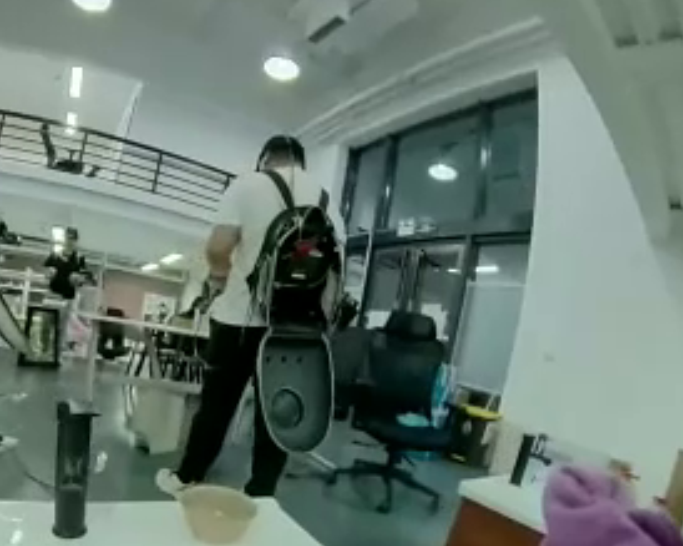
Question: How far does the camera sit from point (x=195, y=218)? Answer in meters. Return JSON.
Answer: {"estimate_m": 5.54}

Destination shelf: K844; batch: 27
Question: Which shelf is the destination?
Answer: The destination shelf is K844.

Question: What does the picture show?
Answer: A person in a white shirt and dark trousers, wearing a black backpack, stands with their back to the camera in a large indoor workspace.

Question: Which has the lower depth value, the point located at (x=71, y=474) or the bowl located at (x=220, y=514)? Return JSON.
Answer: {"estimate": "point located at (x=71, y=474)"}

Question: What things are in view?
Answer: Person, backpack, office chair, bowl, tables, railing, windows, ceiling lights, purple cloth

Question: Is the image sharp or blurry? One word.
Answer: Blurry

